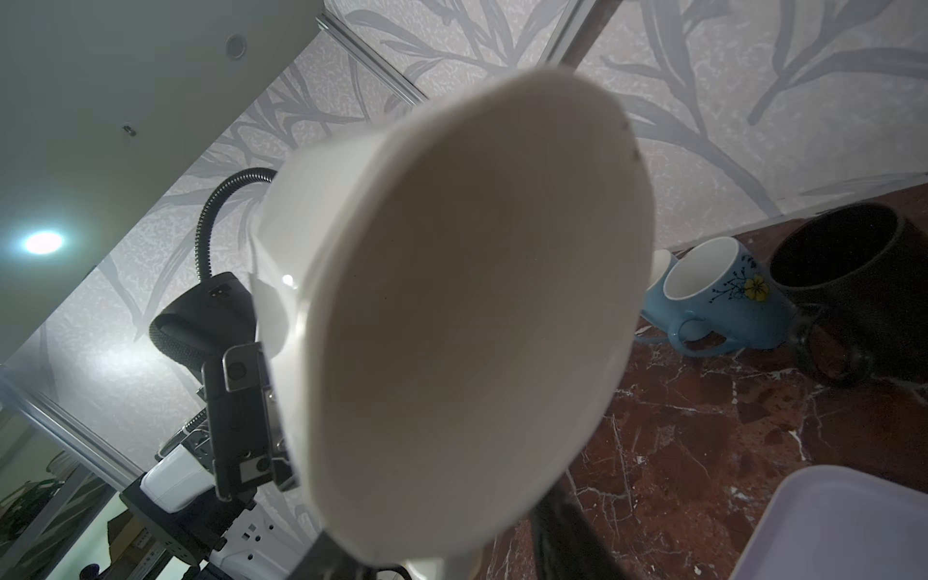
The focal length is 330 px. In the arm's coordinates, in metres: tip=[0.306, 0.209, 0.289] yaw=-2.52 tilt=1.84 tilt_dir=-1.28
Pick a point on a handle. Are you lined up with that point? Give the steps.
Handle: at (730, 345)
Going straight down, the gripper lands: below the picture
Offset right in the picture ≈ 0.188 m
Offset up in the picture ≈ 0.261 m
Picture right, in the arm's axes = (cos(yaw), sin(yaw)) = (cos(-2.52), sin(-2.52)) = (-0.813, -0.582)
Picture up, in the arm's axes = (-sin(yaw), cos(yaw)) = (0.582, -0.813)
Move = offset right × picture right + offset up × picture up = 0.188 × (-0.813, -0.582) + 0.261 × (0.582, -0.813) = (-0.001, -0.322) m
Goal = tip + move = (0.306, 0.209) + (-0.001, -0.322) = (0.305, -0.113) m
Distance to move = √((-0.001)² + (-0.322)²) = 0.322 m
Lined up (within 0.02 m)? 0.322 ≥ 0.02, so no
